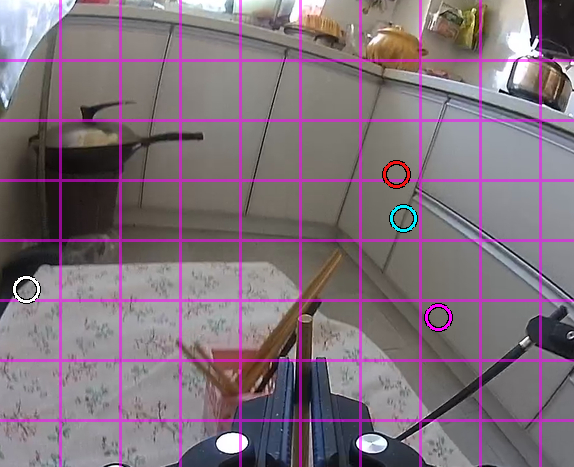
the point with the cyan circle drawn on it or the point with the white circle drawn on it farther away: point with the cyan circle drawn on it
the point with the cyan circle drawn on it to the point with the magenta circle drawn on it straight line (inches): 14
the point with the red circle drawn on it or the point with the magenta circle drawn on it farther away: point with the red circle drawn on it
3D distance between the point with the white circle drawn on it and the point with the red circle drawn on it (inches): 45
